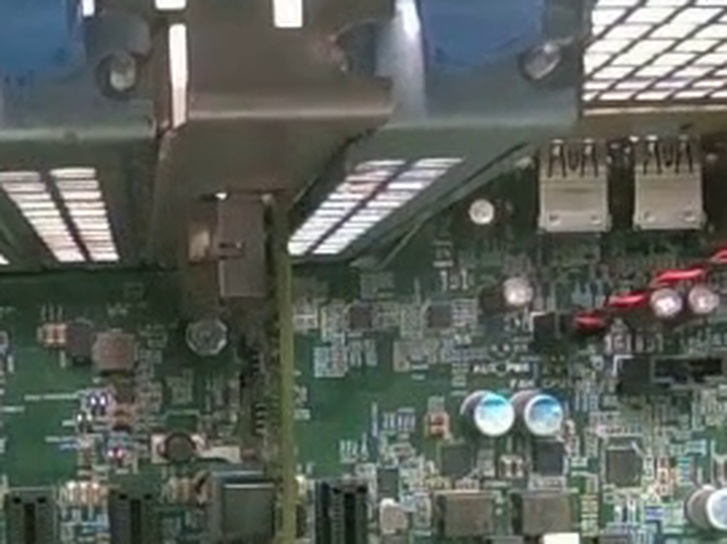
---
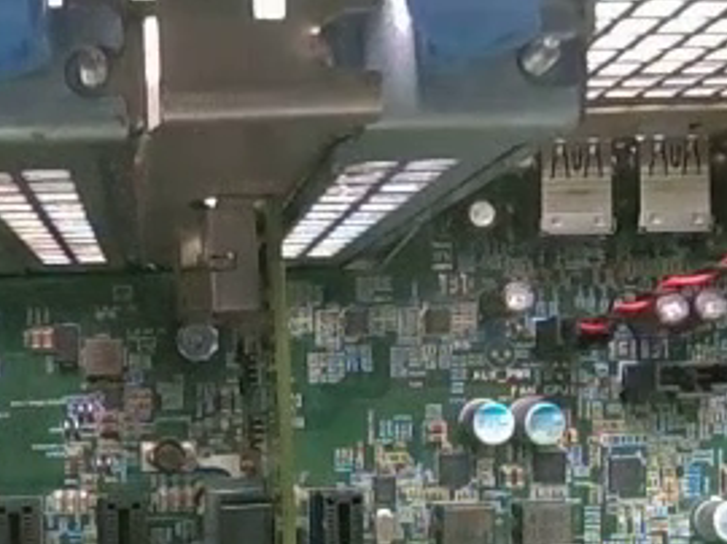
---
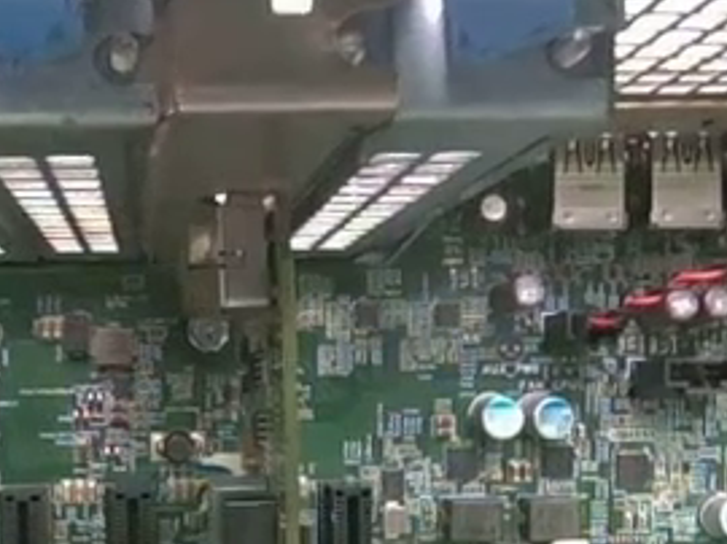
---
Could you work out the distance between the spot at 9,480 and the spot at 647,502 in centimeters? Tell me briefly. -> I'd say 12.5 cm.
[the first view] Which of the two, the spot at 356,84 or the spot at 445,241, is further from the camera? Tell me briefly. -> The spot at 445,241 is the more distant one.
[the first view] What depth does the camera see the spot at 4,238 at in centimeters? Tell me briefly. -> Maybe 16.1 cm.
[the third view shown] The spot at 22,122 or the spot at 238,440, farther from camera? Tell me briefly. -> The spot at 238,440 is further away.
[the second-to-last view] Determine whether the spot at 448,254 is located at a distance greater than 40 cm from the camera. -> No.
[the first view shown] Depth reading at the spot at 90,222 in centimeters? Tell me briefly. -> The spot at 90,222 sits about 15.3 cm away.
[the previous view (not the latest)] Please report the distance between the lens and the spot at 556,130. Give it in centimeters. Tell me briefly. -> 10.6 cm.
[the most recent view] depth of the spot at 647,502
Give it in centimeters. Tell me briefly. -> It's about 21.6 cm away.
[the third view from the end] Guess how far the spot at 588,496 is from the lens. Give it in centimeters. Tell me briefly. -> 22.0 cm or so.
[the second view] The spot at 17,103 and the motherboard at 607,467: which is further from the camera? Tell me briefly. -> That would be the motherboard at 607,467.
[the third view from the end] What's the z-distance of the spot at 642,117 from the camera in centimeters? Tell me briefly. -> It's about 19.4 cm away.
